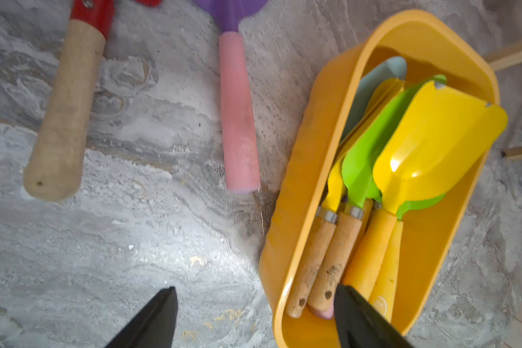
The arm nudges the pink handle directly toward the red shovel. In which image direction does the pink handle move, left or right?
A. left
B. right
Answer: A.
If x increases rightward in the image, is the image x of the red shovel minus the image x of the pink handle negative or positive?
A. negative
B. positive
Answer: A.
